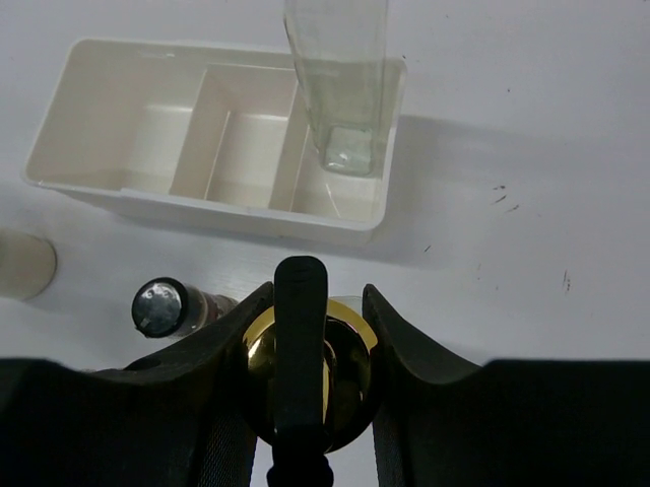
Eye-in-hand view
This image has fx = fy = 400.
The distance between the lens and the spot at column 470, row 182 is 36.4 cm.
The estimated depth of the spot at column 628, row 332 from the camera is 31.6 cm.
From the lens, the spot at column 61, row 89 is about 34.0 cm away.
The spot at column 127, row 299 has a depth from the camera of 37.9 cm.
